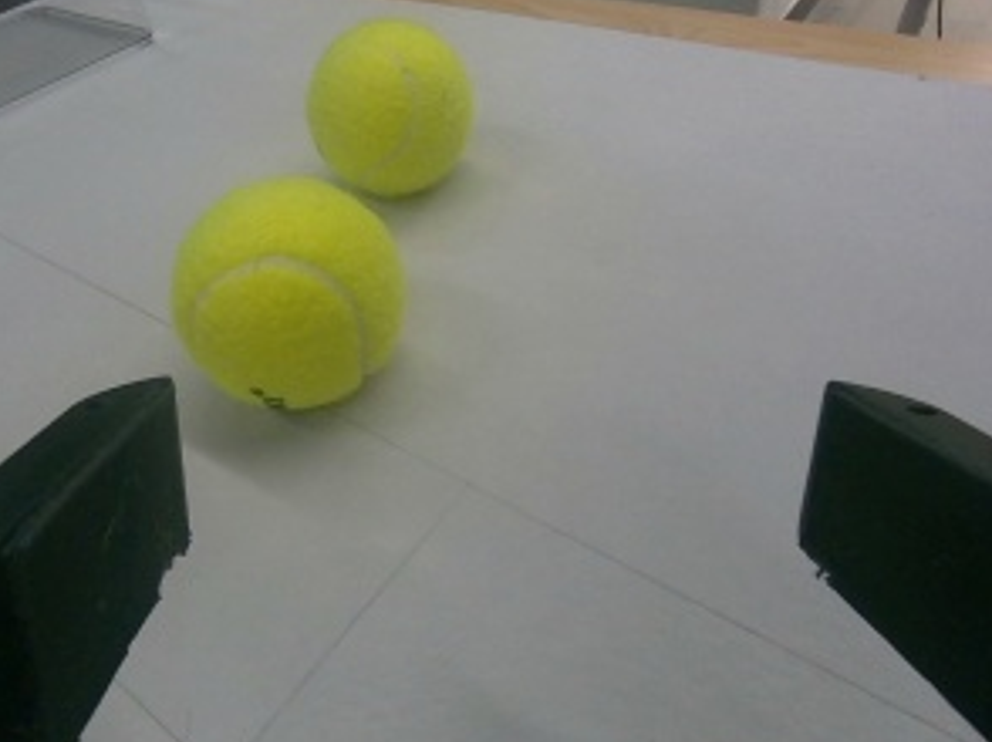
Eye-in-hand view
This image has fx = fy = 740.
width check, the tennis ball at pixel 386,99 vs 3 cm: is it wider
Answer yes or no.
Yes.
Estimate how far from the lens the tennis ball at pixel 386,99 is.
Approximately 0.265 m.
